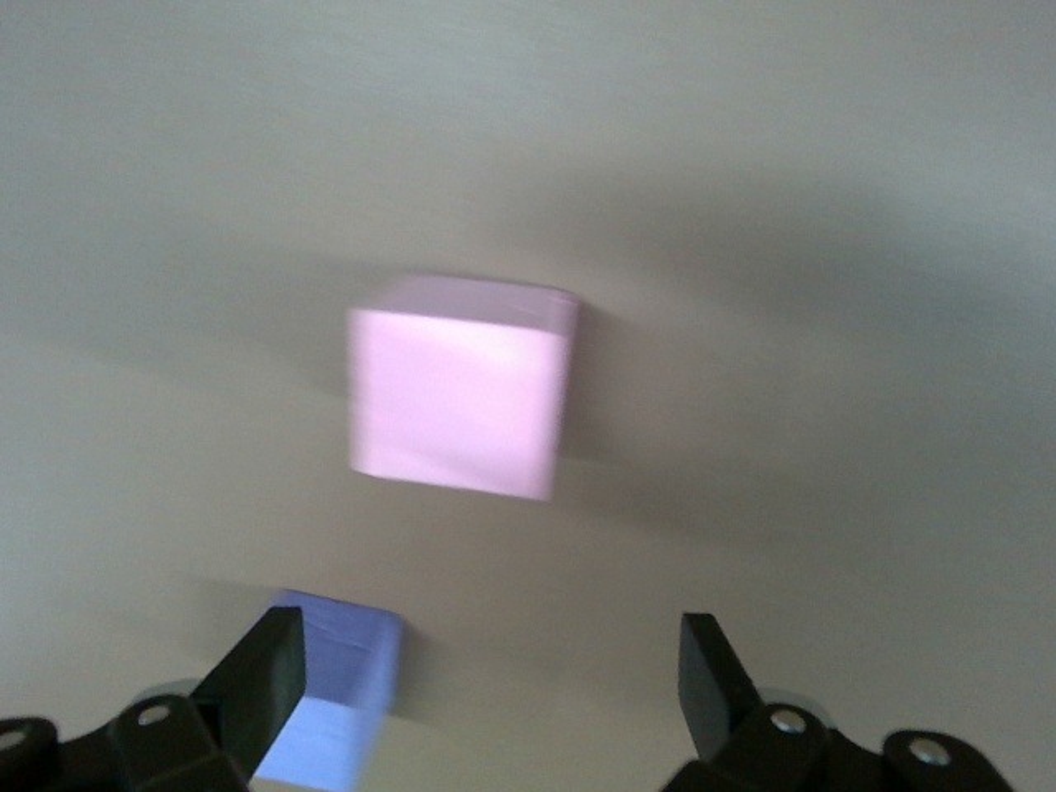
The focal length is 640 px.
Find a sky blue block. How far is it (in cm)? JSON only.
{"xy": [320, 751], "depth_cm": 28.4}
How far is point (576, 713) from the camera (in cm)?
33.3
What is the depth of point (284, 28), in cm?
22.6
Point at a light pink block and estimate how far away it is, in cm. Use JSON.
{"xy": [456, 358], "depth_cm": 20.5}
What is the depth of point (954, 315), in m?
0.233
